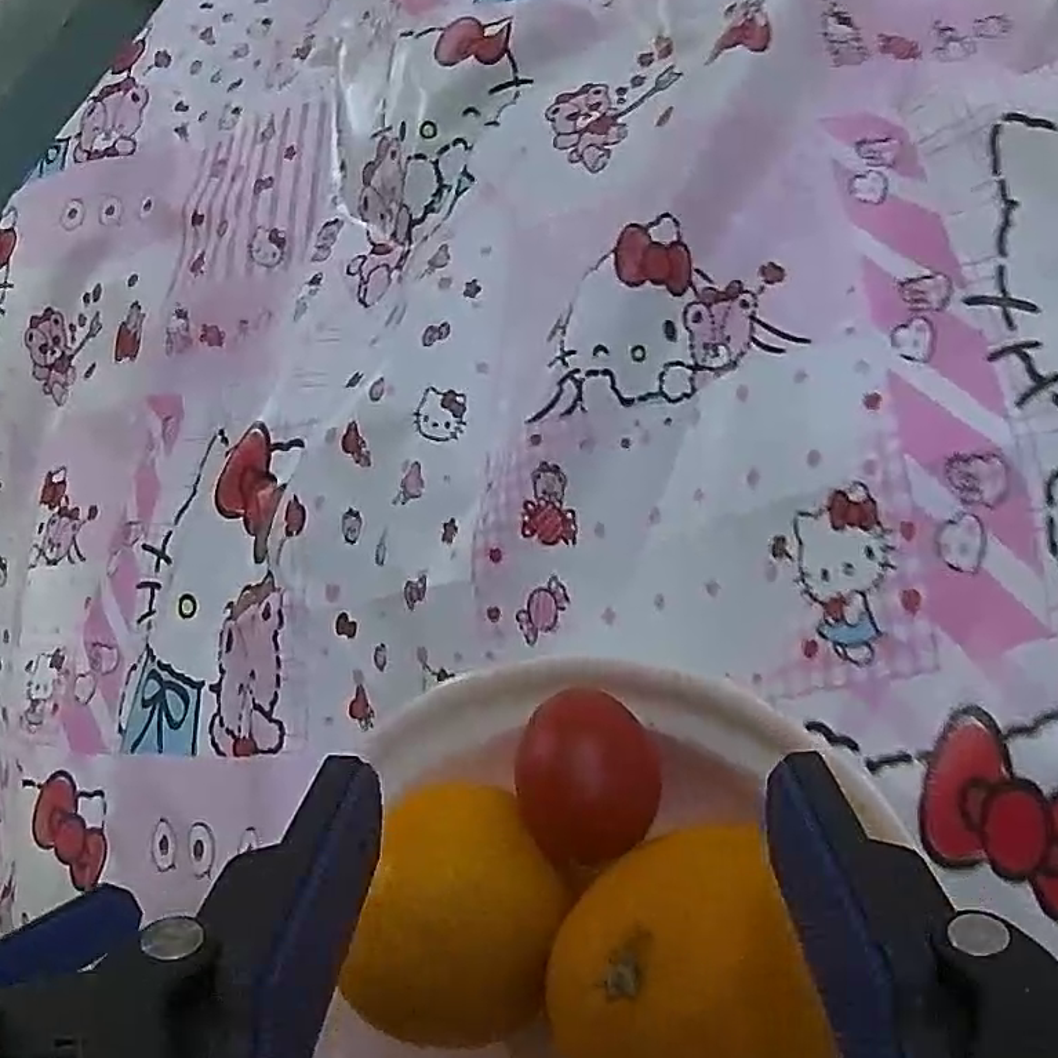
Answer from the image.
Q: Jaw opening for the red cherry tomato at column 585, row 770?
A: 1.2 inches
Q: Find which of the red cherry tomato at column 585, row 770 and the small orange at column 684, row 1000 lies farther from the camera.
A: the red cherry tomato
